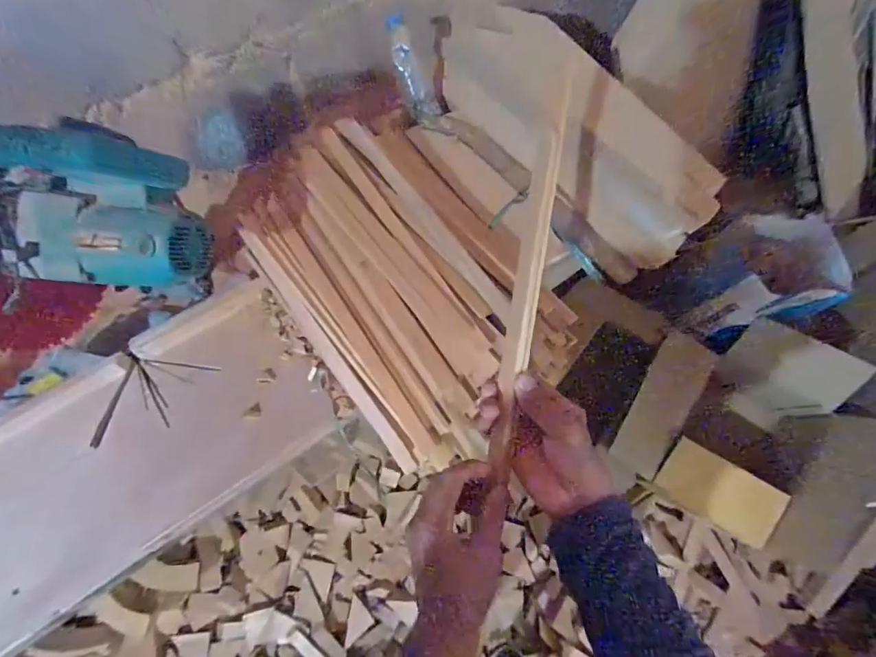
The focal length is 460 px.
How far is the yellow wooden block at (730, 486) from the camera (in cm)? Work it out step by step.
Edges: (664, 461), (777, 526)
Actual size ≈ 34.0 cm
Size in pixels = √((777 − 664)² + (526 − 461)²) = 130 px
Distance = focal length × actual size / size in pixels = 460 × 34.0 / 130 = 120.3 cm
